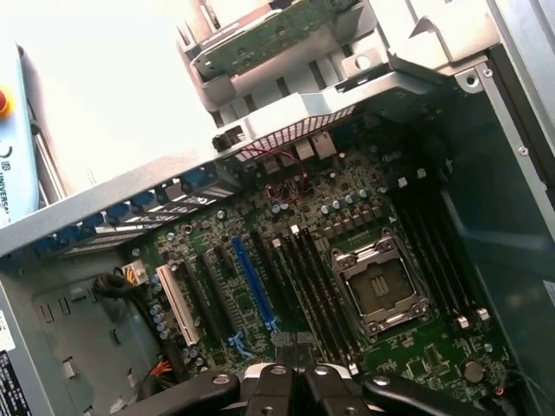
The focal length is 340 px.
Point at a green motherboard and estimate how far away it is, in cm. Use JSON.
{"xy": [251, 259], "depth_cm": 35.7}
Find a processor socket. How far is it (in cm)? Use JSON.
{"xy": [376, 276], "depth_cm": 34.5}
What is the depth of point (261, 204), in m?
0.355
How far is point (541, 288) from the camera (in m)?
0.245
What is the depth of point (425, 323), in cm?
34.3
